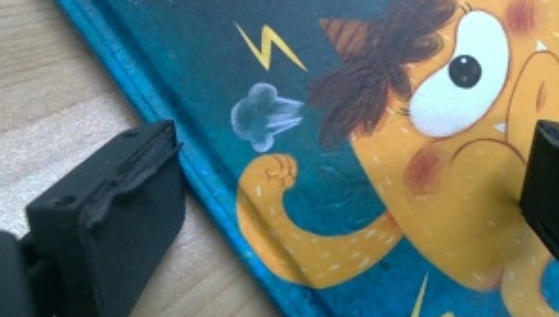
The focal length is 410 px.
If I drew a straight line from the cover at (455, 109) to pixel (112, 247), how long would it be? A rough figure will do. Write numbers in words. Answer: Nine centimetres
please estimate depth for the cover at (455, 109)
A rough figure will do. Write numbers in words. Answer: Eleven centimetres
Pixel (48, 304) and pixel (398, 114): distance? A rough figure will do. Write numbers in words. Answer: Eight centimetres
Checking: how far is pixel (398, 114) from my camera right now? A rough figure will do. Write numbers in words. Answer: Ten centimetres
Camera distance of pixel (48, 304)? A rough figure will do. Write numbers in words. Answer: Seven centimetres
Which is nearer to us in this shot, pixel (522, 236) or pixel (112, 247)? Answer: Pixel (112, 247)
